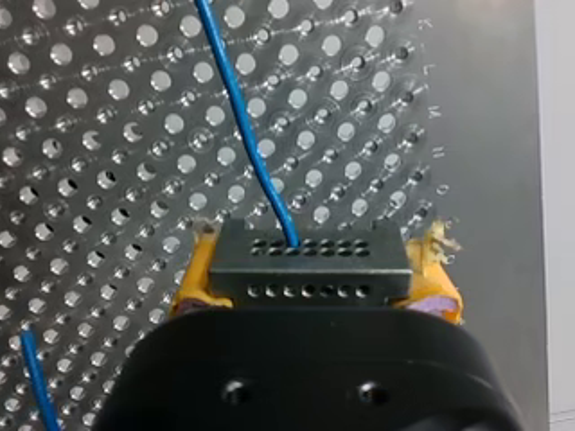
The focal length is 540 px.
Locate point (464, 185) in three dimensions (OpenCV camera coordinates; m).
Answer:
(0.090, -0.015, 0.272)

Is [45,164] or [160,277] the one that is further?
[160,277]

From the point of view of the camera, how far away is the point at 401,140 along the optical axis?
26.3cm

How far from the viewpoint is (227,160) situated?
10.53 inches

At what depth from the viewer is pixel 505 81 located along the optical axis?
0.828 feet

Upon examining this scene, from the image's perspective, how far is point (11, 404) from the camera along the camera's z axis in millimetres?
325

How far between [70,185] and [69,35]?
73 mm

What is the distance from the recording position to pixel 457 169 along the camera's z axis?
0.269 meters

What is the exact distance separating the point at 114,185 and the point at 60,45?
0.068 m

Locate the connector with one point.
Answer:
[306, 259]

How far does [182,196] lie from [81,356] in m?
0.115

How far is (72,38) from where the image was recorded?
24.7 cm

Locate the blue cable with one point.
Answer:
(243, 126)

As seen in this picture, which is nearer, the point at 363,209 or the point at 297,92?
the point at 297,92

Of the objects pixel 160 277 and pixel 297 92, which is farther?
pixel 160 277

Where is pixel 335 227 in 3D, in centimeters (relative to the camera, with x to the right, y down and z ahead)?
(2.5, 0.6, 28.1)

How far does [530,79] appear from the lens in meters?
0.252

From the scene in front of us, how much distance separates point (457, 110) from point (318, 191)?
0.078m

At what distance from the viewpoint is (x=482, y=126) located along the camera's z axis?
0.854 feet
